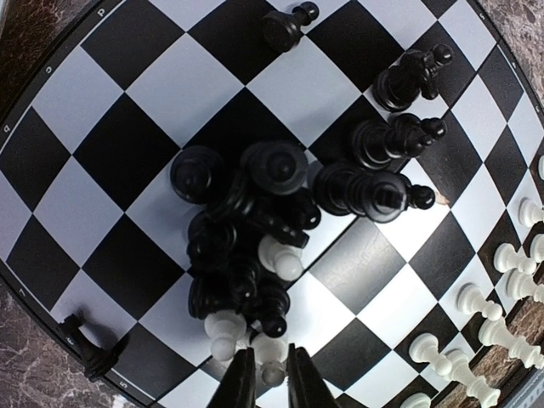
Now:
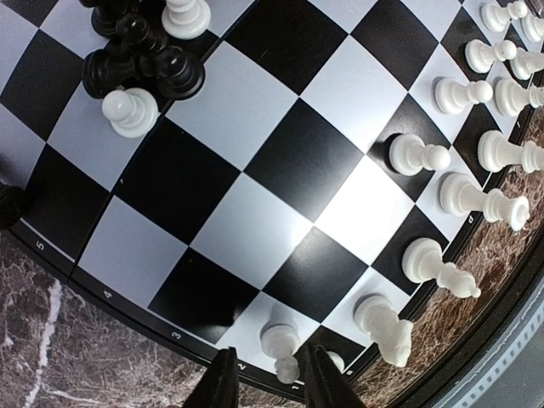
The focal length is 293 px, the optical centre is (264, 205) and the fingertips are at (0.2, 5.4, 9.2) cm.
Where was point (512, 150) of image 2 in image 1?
[505, 336]
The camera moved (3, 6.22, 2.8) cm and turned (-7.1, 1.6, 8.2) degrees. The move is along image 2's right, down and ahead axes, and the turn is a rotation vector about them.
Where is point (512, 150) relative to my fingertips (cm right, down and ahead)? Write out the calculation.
Same point in image 1: (505, 336)
Lens distortion: too large to triangulate
Depth ≈ 9.3 cm
Right of the camera ≈ 10.7 cm
Down from the camera ≈ -2.4 cm
From the fingertips = (right, down, depth) - fingertips = (10.7, -2.4, 9.3) - (0.2, 5.4, 9.2) = (10.5, -7.8, 0.1) cm
Would the fingertips close on that exact spot? no
